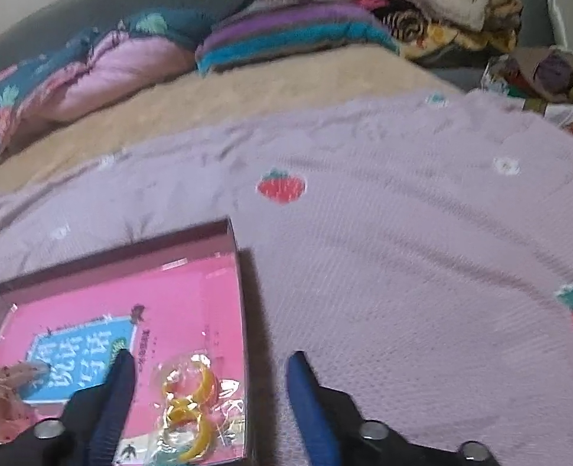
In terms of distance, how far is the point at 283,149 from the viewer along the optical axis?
1.638ft

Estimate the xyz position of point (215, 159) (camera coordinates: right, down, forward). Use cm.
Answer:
(-10.0, -10.7, 51.3)

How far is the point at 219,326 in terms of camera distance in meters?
0.279

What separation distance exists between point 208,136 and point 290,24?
646 mm

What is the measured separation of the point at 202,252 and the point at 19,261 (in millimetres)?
287

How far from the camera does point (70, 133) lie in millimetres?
972

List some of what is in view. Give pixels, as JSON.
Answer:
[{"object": "rings", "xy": [194, 405]}]

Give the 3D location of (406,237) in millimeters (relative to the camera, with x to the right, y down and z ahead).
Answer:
(108, 2, 313)

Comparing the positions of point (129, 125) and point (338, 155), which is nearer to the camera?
point (338, 155)

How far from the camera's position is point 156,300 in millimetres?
312

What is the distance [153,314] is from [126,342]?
0.036 metres

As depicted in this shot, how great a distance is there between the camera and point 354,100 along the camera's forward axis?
2.031 ft

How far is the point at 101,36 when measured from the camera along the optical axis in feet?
3.705

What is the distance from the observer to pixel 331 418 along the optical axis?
0.267 ft

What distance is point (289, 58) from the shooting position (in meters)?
1.024

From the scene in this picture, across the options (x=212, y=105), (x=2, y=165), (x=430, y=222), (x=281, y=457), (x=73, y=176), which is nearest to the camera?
(x=281, y=457)

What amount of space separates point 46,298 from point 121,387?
335 millimetres

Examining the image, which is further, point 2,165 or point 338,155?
point 2,165
